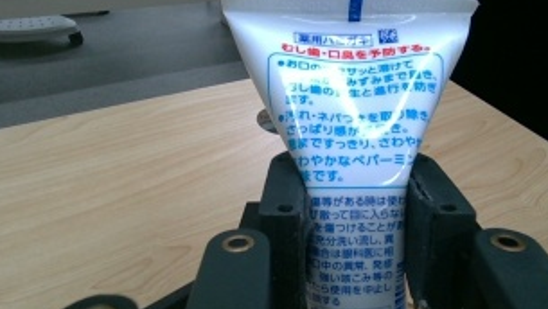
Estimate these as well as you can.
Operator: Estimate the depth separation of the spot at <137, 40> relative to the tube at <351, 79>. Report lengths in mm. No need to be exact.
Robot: Around 1616 mm.
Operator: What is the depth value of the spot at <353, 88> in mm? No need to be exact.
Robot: Around 91 mm.
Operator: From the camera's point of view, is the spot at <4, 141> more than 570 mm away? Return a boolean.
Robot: False
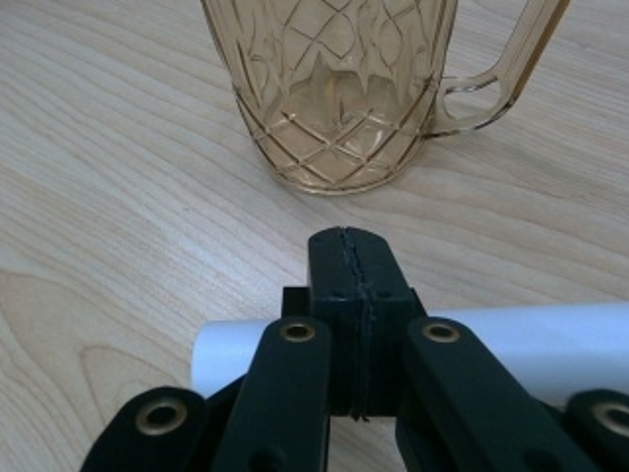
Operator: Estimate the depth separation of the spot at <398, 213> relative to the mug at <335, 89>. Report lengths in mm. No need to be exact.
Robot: Around 32 mm.
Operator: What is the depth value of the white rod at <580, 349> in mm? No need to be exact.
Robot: Around 88 mm.
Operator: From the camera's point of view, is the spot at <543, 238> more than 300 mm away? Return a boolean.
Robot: False
